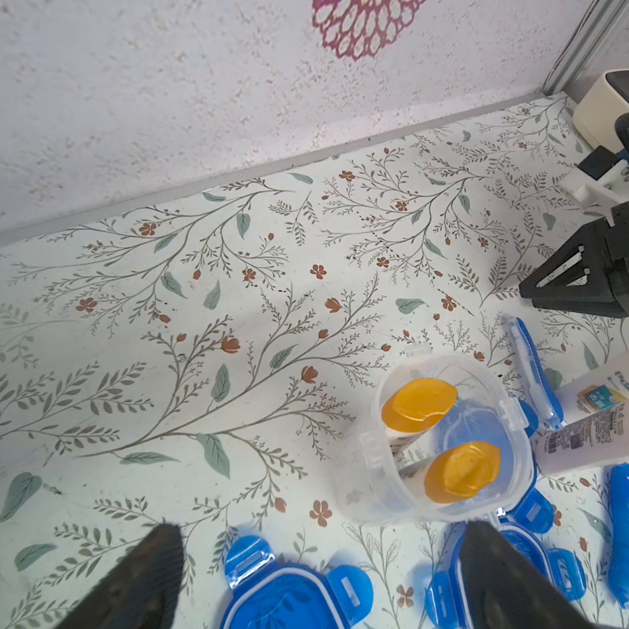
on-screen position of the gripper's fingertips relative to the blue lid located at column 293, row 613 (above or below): above
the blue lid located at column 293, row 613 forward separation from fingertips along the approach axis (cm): 8
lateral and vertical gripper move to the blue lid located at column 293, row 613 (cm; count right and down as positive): [-3, +18]
